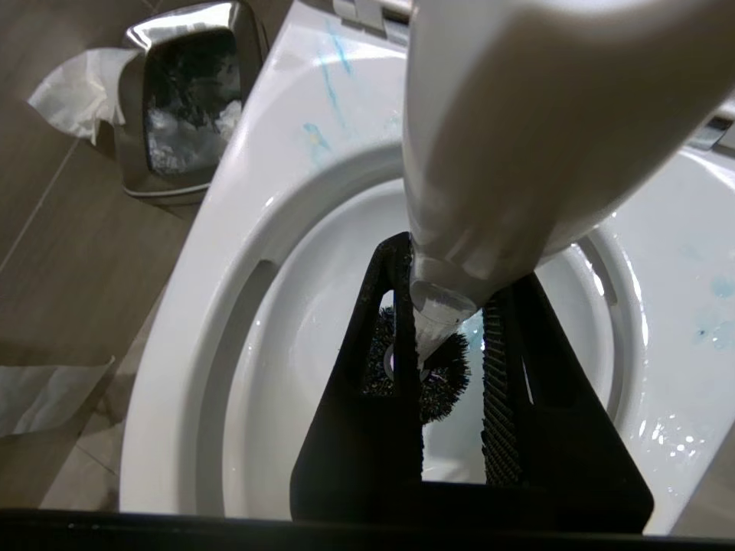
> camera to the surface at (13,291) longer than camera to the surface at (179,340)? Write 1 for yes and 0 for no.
1
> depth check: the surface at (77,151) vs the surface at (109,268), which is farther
the surface at (109,268)
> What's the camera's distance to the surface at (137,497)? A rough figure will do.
roughly 35 cm
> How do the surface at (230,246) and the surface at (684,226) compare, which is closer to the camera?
the surface at (684,226)
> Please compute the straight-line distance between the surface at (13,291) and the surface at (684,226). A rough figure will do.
roughly 73 cm
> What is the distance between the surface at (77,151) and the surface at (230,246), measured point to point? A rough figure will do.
roughly 39 cm
